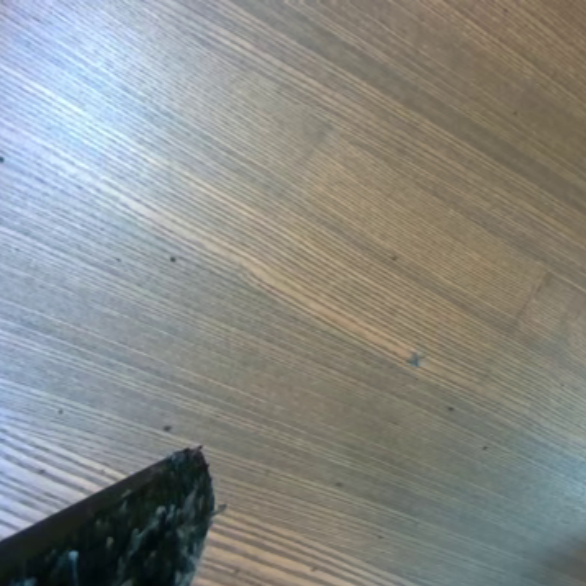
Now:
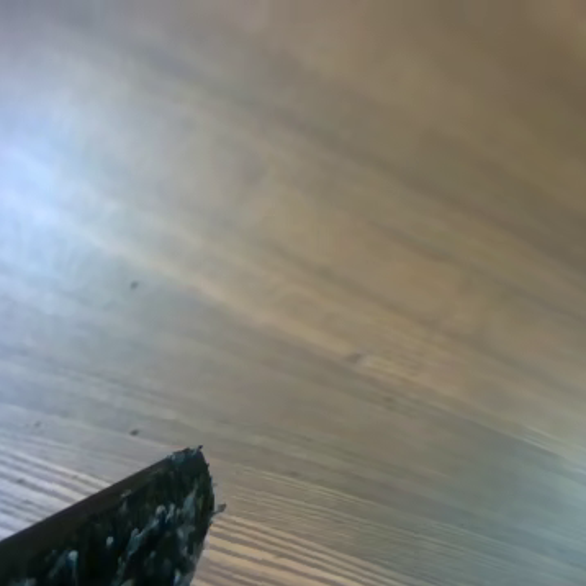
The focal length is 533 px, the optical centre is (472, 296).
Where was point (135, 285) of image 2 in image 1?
[173, 260]
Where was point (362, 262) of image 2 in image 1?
[435, 250]
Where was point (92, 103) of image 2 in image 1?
[132, 32]
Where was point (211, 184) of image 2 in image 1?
[268, 143]
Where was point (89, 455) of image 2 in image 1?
[116, 449]
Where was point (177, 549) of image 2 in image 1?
on the gripper
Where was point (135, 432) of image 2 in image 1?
[167, 428]
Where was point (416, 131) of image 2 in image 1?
[513, 94]
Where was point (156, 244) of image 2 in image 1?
[200, 212]
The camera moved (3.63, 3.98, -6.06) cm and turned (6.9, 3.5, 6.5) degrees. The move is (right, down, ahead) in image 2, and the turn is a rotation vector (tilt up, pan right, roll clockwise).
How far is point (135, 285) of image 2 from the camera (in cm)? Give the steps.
In image 1: (173, 260)
Lens distortion: small
Corrected for the turn = (173, 260) rotated by (-6.9, -3.5, -6.5) degrees = (129, 361)
Parallax in y = 361 - 285 = 76 px
Pixels from centre = 361 - 296 = 65 px
Depth = (focal length × move down - pixels from centre × move ahead) / parallax = (533 × 3.98 - 65 × (-6.06)) / 76 = (2121.34 - (-393.9)) / 76 = 2515.24 / 76 = 33.1 cm
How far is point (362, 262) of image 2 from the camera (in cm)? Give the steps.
In image 1: (435, 250)
Lens distortion: small
Corrected for the turn = (435, 250) rotated by (-6.9, -3.5, -6.5) degrees = (401, 320)
Parallax in y = 320 - 262 = 58 px
Pixels from centre = 320 - 296 = 24 px
Depth = (focal length × move down - pixels from centre × move ahead) / parallax = (533 × 3.98 - 24 × (-6.06)) / 58 = (2121.34 - (-145.44)) / 58 = 2266.78 / 58 = 39.1 cm
